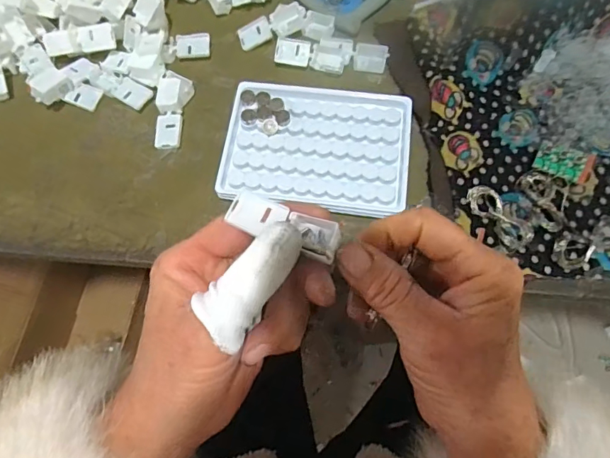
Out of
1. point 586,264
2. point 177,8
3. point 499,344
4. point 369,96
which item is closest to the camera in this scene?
point 499,344

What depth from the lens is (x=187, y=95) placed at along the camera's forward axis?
0.358 m

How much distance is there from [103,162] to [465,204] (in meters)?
0.267

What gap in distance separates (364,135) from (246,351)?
18.6 centimetres

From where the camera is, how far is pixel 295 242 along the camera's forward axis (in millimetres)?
208

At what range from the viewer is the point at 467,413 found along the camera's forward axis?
197mm

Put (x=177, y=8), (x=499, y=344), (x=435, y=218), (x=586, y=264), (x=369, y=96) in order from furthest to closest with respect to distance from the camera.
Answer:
(x=177, y=8), (x=369, y=96), (x=586, y=264), (x=435, y=218), (x=499, y=344)

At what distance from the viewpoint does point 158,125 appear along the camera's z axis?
0.353m

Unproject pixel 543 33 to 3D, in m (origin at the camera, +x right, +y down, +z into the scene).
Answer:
(0.181, -0.148, 0.350)

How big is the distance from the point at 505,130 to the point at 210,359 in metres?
0.271

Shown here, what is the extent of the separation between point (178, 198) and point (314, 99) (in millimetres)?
125

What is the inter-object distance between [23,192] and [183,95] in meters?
0.138

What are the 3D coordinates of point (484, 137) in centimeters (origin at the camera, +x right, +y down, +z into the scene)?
(13.3, -6.8, 34.1)

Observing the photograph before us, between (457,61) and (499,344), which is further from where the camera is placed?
(457,61)

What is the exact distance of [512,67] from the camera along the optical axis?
0.356 metres

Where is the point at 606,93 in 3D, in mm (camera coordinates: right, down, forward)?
(226, -101, 346)

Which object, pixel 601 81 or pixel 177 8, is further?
pixel 177 8

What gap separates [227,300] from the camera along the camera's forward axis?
0.667ft

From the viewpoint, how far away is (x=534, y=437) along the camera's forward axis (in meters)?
0.198

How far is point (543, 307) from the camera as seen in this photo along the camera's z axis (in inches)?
39.77

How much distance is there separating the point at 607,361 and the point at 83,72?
1067mm

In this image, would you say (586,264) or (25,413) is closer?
(25,413)

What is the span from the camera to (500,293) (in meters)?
0.205
